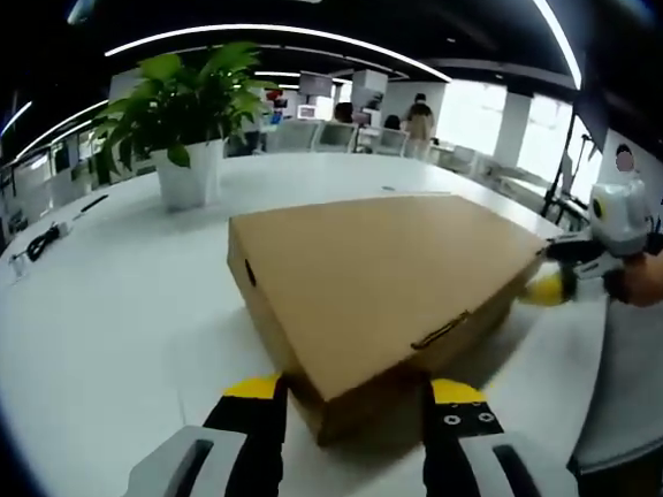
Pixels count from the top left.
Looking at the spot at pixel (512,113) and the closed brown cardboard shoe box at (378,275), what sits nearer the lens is the closed brown cardboard shoe box at (378,275).
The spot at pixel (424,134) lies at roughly ten feet from the camera.
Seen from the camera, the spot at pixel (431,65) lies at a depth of thirteen feet.
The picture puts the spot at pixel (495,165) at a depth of thirteen feet.
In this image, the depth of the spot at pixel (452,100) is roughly fifteen feet.
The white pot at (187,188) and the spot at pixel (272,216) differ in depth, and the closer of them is the spot at pixel (272,216).
